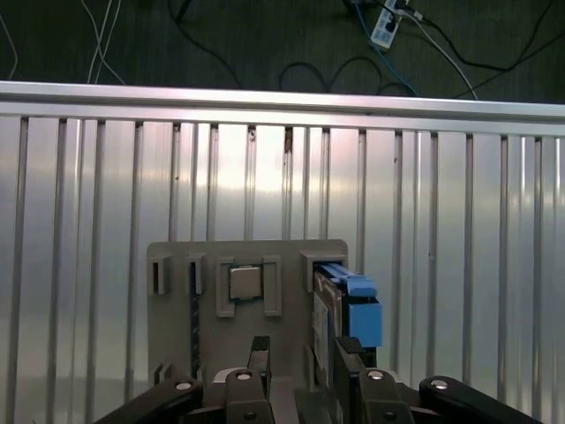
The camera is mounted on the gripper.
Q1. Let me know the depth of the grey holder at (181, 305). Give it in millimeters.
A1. Approximately 358 mm

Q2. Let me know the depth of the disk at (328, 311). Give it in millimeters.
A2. Approximately 254 mm

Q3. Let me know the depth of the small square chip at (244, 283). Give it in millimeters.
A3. Approximately 351 mm

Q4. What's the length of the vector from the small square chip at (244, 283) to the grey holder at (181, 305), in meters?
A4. Approximately 0.070 m

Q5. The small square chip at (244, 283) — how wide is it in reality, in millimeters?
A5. Approximately 31 mm

